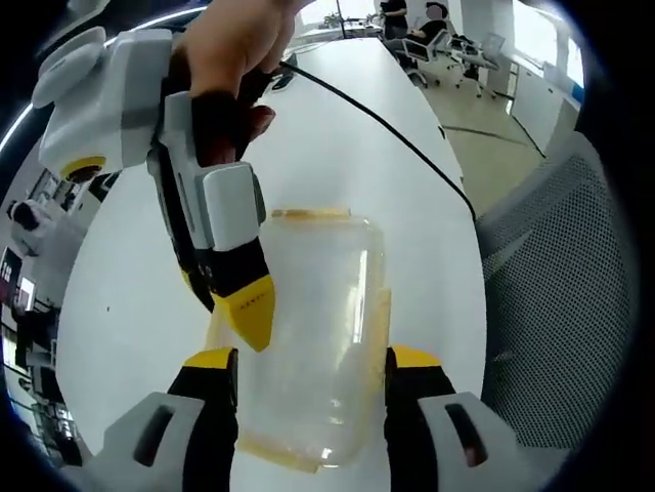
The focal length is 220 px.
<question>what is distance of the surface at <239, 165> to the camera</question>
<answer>0.078m.</answer>
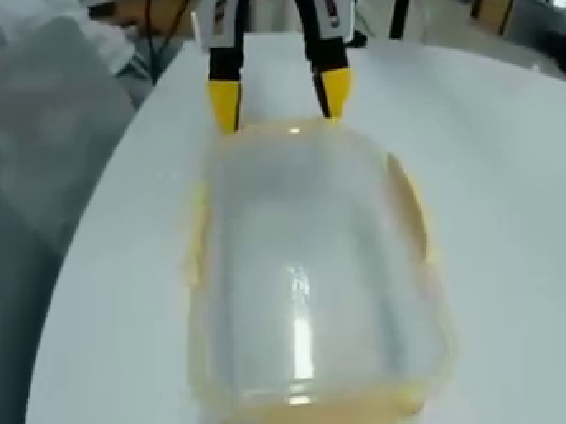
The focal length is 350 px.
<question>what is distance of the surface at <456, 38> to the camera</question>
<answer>3.150m.</answer>
